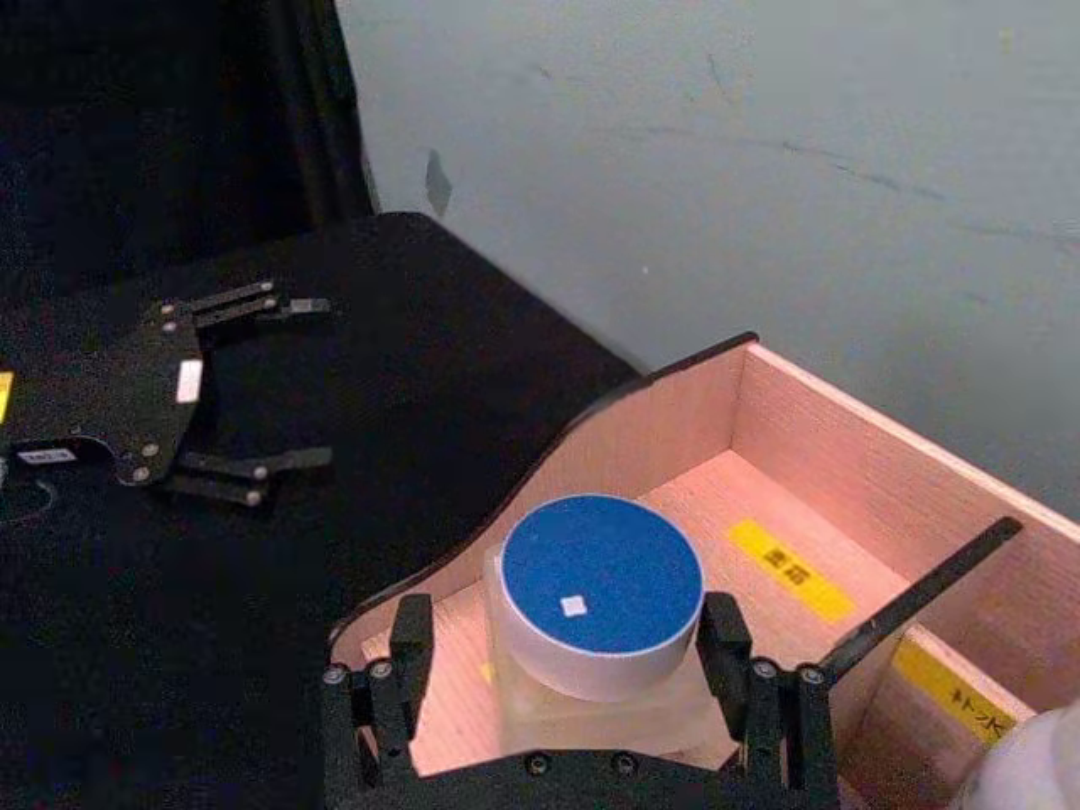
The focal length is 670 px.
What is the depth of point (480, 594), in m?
0.237
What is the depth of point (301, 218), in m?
0.853
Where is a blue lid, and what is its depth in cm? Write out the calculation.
Pixel: (601, 574)
Edges: (502, 574), (701, 574)
Size in pixels = 701 - 502 = 199 px
True size ≈ 4.6 cm
Depth = focal length * true size / size in pixels = 670 * 4.6 / 199 = 15.5 cm
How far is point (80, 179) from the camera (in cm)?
70.3
